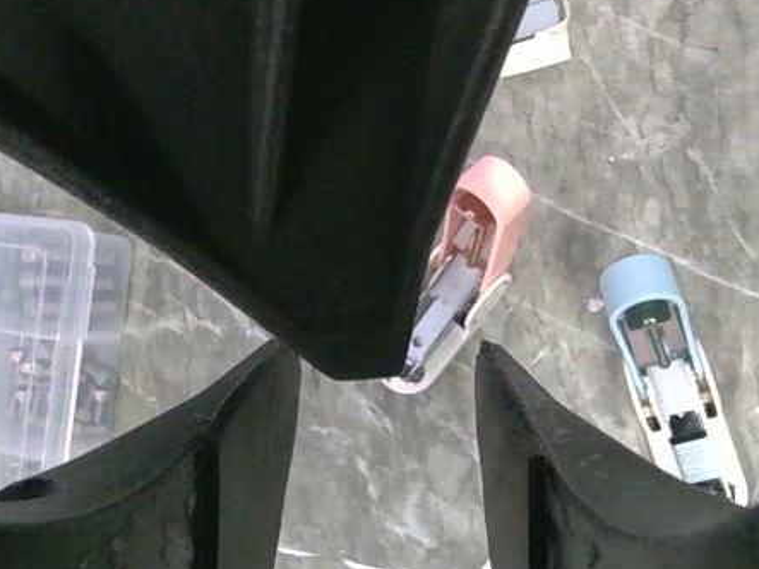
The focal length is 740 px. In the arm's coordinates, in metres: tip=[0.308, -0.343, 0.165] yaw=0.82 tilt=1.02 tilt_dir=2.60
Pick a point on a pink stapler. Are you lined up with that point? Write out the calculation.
Pink stapler: at (468, 278)
Where the gripper would land, going straight down: (384, 353)
Error right in the image ≈ -0.017 m (as if seen from straight overhead; perspective puts the point's pixel right of the landing spot)
Error up in the image ≈ 0.026 m
Image right, in the arm's axes = (cos(yaw), sin(yaw)) = (cos(0.82), sin(0.82)) = (0.682, 0.731)
Image up, in the arm's axes = (-sin(yaw), cos(yaw)) = (-0.731, 0.682)
Move = error right × image right + error up × image up = -0.017 × (0.682, 0.731) + 0.026 × (-0.731, 0.682) = (-0.031, 0.005) m
New position = tip + move = (0.308, -0.343) + (-0.031, 0.005) = (0.277, -0.338) m
Length of the move = √((-0.031)² + 0.005²) = 0.031 m
Lined up (within 0.02 m)? 0.031 ≥ 0.02, so no
